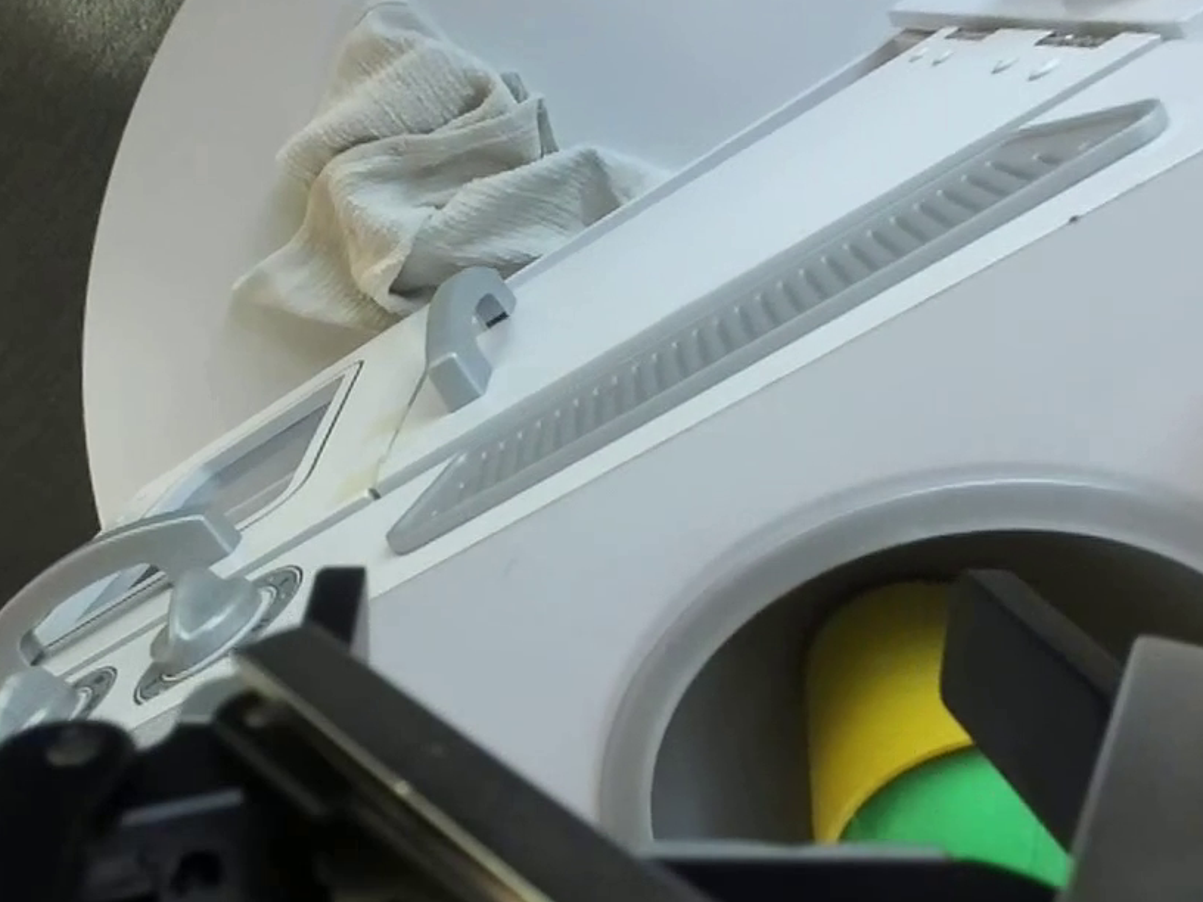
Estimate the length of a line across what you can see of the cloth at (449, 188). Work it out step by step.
True size ≈ 16.9 cm
Opposite edges: (356, 326), (521, 82)
Size in the image = √((521 - 356)² + (326 - 82)²) = 295 px
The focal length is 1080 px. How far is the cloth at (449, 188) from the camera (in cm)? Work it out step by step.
Distance = focal length × true size / size in the image = 1080 × 16.9 / 295 = 61.9 cm
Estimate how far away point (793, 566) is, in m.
0.227
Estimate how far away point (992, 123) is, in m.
0.270
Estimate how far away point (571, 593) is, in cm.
23.7
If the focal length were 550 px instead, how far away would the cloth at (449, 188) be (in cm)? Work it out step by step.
Distance = focal length × true size / size in the image = 550 × 16.9 / 295 = 31.5 cm
